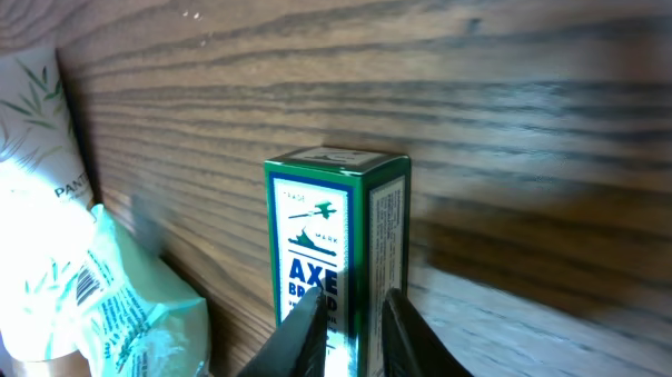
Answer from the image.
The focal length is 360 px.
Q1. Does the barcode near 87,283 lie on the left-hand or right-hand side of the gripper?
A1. left

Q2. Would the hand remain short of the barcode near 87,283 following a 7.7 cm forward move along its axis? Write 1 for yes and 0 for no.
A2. 0

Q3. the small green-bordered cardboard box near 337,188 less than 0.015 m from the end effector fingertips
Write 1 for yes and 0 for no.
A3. 0

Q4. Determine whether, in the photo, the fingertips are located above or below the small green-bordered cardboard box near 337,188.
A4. below

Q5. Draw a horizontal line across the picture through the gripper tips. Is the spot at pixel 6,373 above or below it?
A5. below

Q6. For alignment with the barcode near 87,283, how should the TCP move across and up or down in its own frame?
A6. 12.2 cm left; 4.2 cm down

